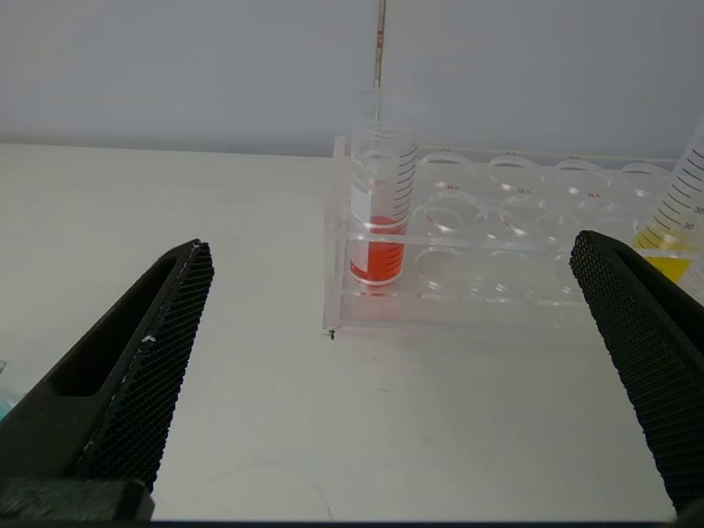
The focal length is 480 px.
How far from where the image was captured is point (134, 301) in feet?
0.325

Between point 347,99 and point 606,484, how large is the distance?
0.979 feet

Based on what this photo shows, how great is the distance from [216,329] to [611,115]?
1.098 feet

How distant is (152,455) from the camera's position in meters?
0.088

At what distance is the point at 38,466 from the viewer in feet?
0.212

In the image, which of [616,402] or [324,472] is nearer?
[324,472]

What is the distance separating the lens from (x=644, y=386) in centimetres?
9.3

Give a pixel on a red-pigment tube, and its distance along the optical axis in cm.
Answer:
(380, 219), 21.9 cm

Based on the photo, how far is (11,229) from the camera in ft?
1.034

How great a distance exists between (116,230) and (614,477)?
0.316 m

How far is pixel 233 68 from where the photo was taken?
1.156 feet

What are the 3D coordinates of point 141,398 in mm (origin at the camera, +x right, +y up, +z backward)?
(-38, -24, -85)

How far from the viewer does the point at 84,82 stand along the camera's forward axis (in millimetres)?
362

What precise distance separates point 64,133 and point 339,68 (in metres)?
0.234

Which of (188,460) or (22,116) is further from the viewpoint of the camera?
(22,116)

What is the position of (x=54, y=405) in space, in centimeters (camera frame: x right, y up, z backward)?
(-4.7, -2.2, -7.5)

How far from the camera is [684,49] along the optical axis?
0.337 meters
